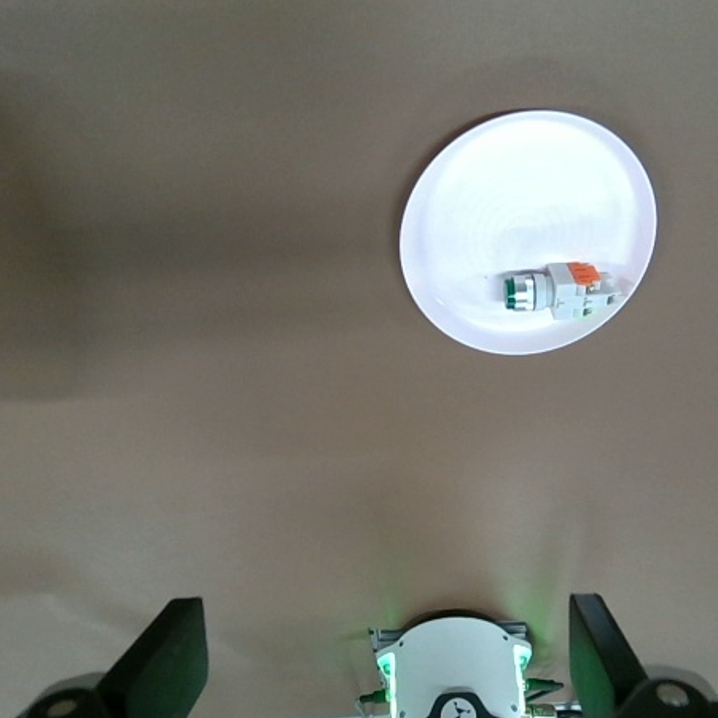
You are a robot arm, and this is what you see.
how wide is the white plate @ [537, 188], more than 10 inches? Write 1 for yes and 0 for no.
0
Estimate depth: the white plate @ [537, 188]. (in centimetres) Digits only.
43.6
